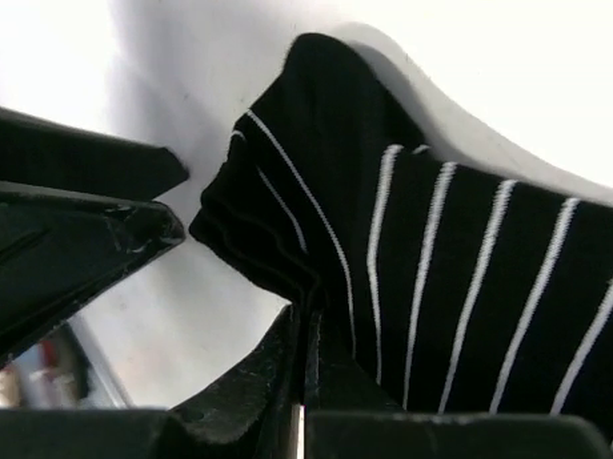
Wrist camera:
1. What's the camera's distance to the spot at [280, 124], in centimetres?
It's 13.2 centimetres away.
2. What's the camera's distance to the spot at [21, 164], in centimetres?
It's 18.4 centimetres away.
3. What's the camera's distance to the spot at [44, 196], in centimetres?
It's 14.2 centimetres away.
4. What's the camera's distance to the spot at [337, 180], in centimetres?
It's 12.1 centimetres away.
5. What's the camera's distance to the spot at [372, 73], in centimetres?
It's 11.2 centimetres away.
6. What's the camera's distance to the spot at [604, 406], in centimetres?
It's 8.4 centimetres away.
